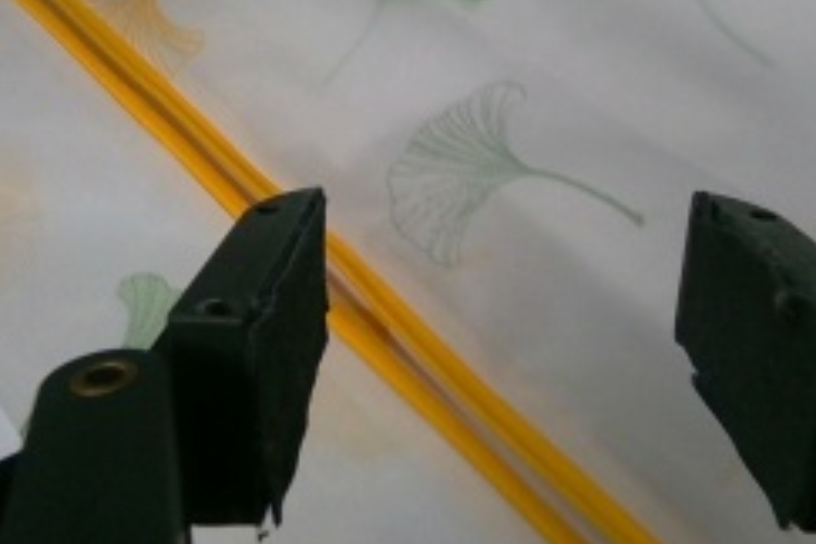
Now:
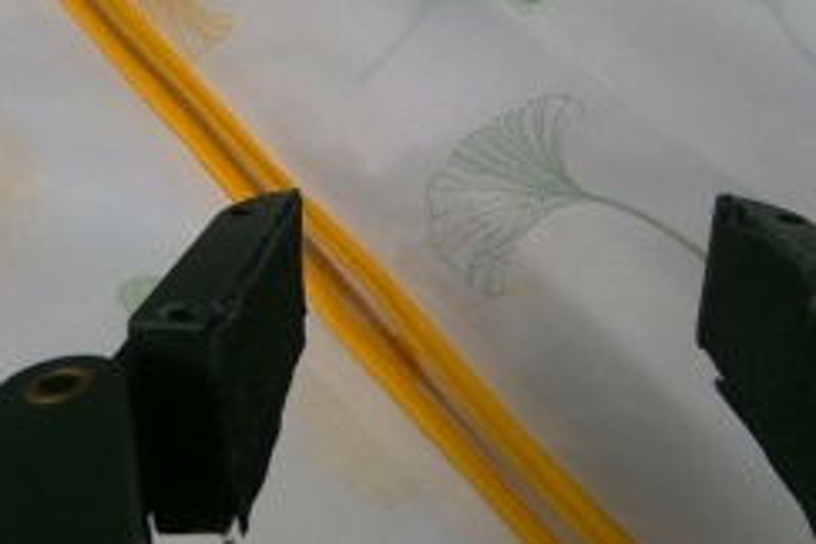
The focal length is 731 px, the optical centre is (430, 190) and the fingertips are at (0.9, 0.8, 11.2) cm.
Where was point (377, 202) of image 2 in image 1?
[344, 190]
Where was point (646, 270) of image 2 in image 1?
[583, 234]
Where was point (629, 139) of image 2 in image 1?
[566, 117]
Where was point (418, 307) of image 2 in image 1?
[385, 282]
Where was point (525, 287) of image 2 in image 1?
[479, 257]
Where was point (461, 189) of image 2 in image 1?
[418, 173]
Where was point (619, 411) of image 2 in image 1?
[566, 362]
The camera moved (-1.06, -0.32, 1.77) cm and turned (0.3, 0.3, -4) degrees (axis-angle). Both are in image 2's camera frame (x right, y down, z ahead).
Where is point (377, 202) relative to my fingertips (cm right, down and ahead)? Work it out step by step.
In image 1: (344, 190)
Lens distortion: small
Corrected for the turn = (344, 190) rotated by (-0.3, -0.3, 4) degrees = (340, 188)
Shift in x = 340 − 377 = -37 px
Pixels from centre = 340 − 430 = -90 px
Depth = (focal length × move right − pixels from centre × move ahead) ÷ shift = (731 × (-1.06) − (-90) × 1.77) ÷ (-37) = (-774.86 − (-159.3)) ÷ (-37) = -615.56 ÷ (-37) = 16.6 cm
Right of the camera = (x − centre x) × depth ÷ focal length = (377 − 430) × 16.6 ÷ 731 = -1.2 cm
Down from the camera = (y − centre y) × depth ÷ focal length = (202 − 190) × 16.6 ÷ 731 = 0.3 cm
From the fingertips = (right, down, depth) − fingertips = (-1.2, 0.3, 16.6) − (0.9, 0.8, 11.2) = (-2.1, -0.5, 5.4) cm
Between the fingers? no
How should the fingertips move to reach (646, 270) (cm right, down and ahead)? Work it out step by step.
In image 1: (583, 234)
Lens distortion: small
Corrected for the turn = (583, 234) rotated by (-0.3, -0.3, 4) degrees = (575, 248)
Shift in x = 575 − 646 = -71 px
Pixels from centre = 575 − 430 = 145 px
Depth = (focal length × move right − pixels from centre × move ahead) ÷ shift = (731 × (-1.06) − 145 × 1.77) ÷ (-71) = (-774.86 − 256.65) ÷ (-71) = -1031.51 ÷ (-71) = 14.5 cm
Right of the camera = (x − centre x) × depth ÷ focal length = (646 − 430) × 14.5 ÷ 731 = 4.3 cm
Down from the camera = (y − centre y) × depth ÷ focal length = (270 − 190) × 14.5 ÷ 731 = 1.6 cm
From the fingertips = (right, down, depth) − fingertips = (4.3, 1.6, 14.5) − (0.9, 0.8, 11.2) = (3.4, 0.8, 3.3) cm
Between the fingers? no
